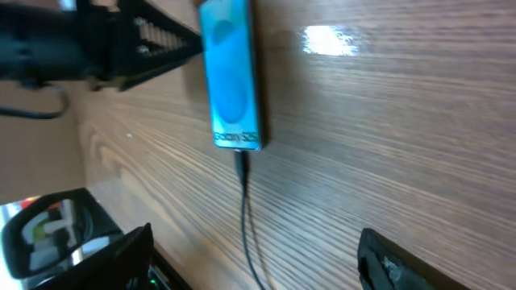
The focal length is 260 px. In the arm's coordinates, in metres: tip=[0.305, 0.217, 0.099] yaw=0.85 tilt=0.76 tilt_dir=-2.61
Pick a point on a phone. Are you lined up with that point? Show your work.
Phone: at (226, 31)
Where the gripper would land if lowered vertically: (368, 170)
Error right in the image ~ -0.130 m
Error up in the image ~ 0.104 m
Image right, in the arm's axes = (cos(yaw), sin(yaw)) = (cos(0.85), sin(0.85)) = (0.660, 0.751)
Image up, in the arm's axes = (-sin(yaw), cos(yaw)) = (-0.751, 0.660)
Move = error right * image right + error up * image up = -0.130 * (0.660, 0.751) + 0.104 * (-0.751, 0.660) = (-0.164, -0.029) m
Goal = tip + move = (0.305, 0.217) + (-0.164, -0.029) = (0.141, 0.188) m
Distance to move = sqrt((-0.164)**2 + (-0.029)**2) = 0.167 m
Lined up (within 0.02 m)? 0.167 >= 0.02, so no
